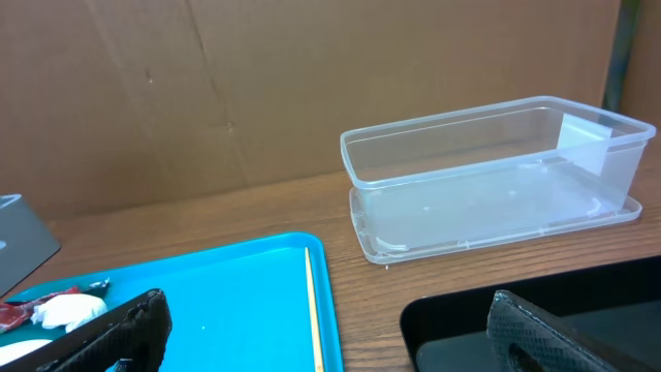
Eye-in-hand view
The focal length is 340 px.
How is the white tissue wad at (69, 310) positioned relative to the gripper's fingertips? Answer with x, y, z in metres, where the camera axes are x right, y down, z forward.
[-0.271, 0.098, 0.255]
